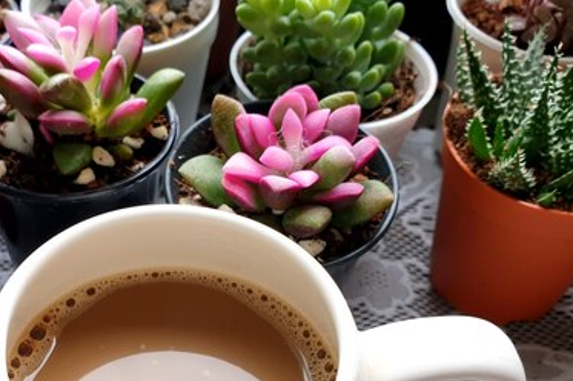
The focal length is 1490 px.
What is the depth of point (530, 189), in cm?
44.8
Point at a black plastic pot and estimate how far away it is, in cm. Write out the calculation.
Pixel: (208, 145)
Opposite edges: (180, 145), (389, 225)
Size in pixels = √((389 - 180)² + (225 - 145)²) = 224 px
True size ≈ 6.9 cm
Distance from the camera = focal length × true size / size in pixels = 1490 × 6.9 / 224 = 45.9 cm
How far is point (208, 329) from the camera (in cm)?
38.5
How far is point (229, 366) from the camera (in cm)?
38.1
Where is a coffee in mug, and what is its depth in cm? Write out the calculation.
Pixel: (171, 374)
Opposite edges: (8, 367), (334, 374)
Size in pixels = √((334 - 8)² + (374 - 367)²) = 326 px
True size ≈ 8.2 cm
Distance from the camera = focal length × true size / size in pixels = 1490 × 8.2 / 326 = 37.5 cm
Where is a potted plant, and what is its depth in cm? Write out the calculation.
Pixel: (66, 125)
Opposite edges: (11, 254), (115, 11)
Size in pixels = √((115 - 11)² + (254 - 11)²) = 264 px
True size ≈ 7.9 cm
Distance from the camera = focal length × true size / size in pixels = 1490 × 7.9 / 264 = 44.6 cm
